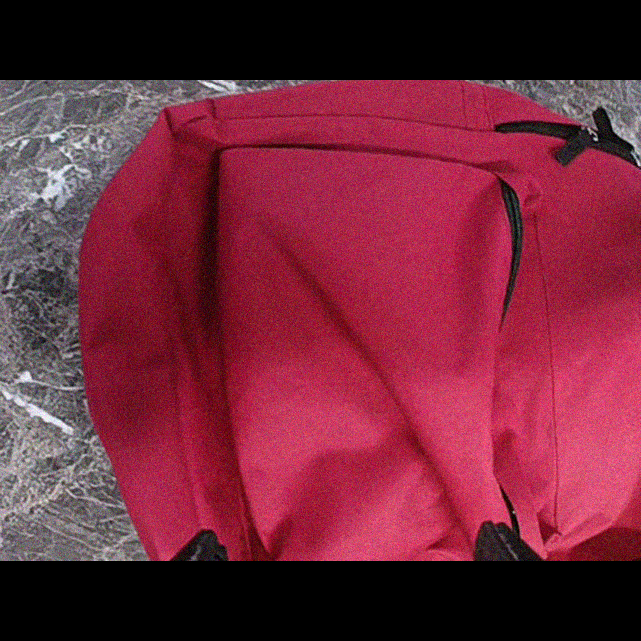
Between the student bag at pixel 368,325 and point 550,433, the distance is 137 millimeters.
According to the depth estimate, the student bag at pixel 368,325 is 186 millimeters from the camera.
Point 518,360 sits 233 millimeters from the camera.
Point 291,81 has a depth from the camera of 261 millimeters.
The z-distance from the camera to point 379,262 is 189 millimeters.
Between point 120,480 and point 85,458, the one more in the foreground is point 120,480.
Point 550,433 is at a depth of 231 millimeters.
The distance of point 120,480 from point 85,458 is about 72 millimeters.
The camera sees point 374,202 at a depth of 196 millimeters.
